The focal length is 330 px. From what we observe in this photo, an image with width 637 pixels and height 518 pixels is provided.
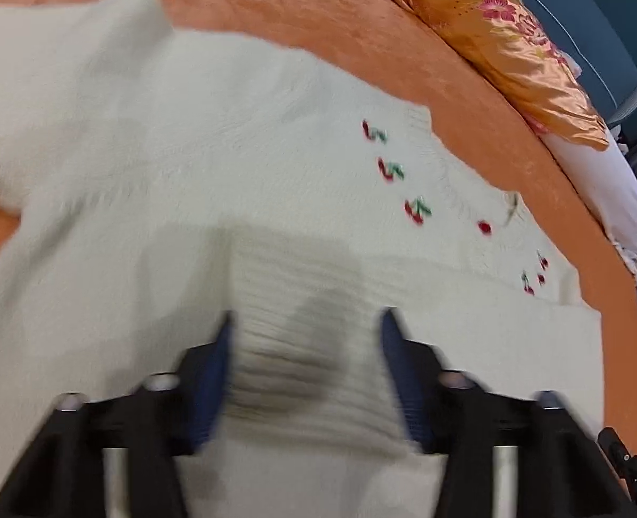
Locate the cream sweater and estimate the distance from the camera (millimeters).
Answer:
(163, 156), 136 millimeters

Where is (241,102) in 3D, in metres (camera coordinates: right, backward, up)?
(-0.044, -0.170, 0.089)

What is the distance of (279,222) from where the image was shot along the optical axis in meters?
0.16

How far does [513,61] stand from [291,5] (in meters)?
0.51

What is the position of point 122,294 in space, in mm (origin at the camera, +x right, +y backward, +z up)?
(-73, -106, -14)

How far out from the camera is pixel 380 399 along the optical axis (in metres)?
0.14

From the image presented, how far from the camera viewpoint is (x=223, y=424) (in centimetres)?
10.8

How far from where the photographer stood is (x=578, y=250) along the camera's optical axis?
16.58 inches

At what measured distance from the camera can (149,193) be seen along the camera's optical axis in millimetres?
126

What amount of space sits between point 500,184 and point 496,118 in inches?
8.11

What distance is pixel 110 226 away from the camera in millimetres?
112

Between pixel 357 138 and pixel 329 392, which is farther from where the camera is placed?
pixel 357 138

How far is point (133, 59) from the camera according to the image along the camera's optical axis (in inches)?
5.38

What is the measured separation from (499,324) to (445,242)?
0.07 metres

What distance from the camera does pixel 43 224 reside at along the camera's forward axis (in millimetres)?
94

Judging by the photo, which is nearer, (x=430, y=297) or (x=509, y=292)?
(x=430, y=297)

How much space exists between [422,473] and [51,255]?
193mm

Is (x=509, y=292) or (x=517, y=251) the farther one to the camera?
(x=517, y=251)
